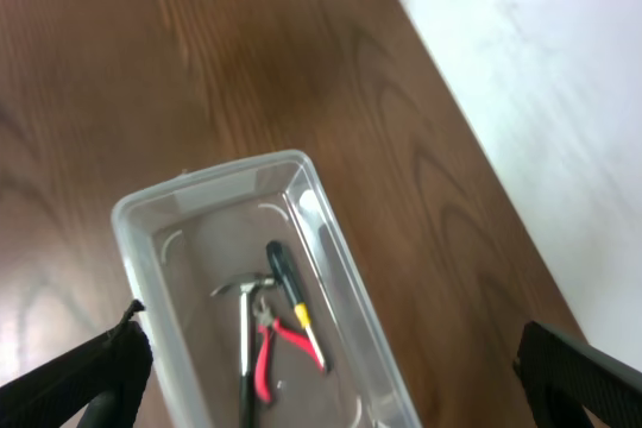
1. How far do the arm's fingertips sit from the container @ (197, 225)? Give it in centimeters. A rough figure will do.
37 centimeters
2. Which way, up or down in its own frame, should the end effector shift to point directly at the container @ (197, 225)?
down
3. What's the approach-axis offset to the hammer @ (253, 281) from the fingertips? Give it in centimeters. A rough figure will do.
29 centimeters
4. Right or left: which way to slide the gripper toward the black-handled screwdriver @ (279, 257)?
left
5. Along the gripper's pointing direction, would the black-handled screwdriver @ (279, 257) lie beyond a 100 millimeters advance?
yes
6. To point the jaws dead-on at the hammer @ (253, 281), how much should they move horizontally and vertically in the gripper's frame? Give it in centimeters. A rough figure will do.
9 centimeters to the left, then 18 centimeters down
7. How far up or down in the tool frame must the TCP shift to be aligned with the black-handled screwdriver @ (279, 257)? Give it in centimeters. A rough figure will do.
16 centimeters down
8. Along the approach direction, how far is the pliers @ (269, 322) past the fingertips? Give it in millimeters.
261 millimeters
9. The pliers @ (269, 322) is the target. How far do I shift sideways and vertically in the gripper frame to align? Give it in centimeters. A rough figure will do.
7 centimeters to the left, then 21 centimeters down
